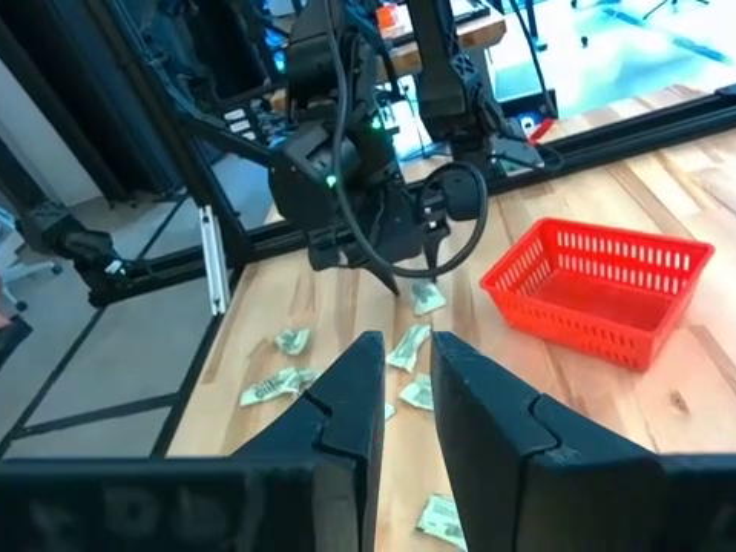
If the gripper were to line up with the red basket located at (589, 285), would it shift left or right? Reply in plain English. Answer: That's right.
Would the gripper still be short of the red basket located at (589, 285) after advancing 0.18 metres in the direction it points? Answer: yes
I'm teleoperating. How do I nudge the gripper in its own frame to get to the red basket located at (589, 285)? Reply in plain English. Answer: You'd move 0.197 metres to the right, 0.121 metres down and 0.341 metres forward.
